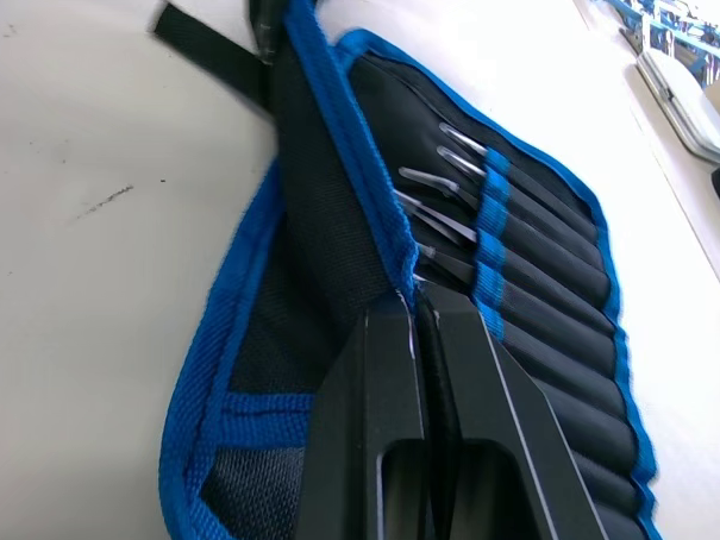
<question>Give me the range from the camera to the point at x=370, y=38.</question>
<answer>21.1 centimeters.</answer>
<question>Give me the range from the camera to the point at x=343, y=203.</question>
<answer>11.7 centimeters.</answer>
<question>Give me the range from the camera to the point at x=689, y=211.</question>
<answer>32.3 centimeters.</answer>
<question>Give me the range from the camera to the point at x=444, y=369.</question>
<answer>6.6 centimeters.</answer>
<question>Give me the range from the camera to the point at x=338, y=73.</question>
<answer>13.3 centimeters.</answer>
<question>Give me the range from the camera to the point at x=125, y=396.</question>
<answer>9.9 centimeters.</answer>
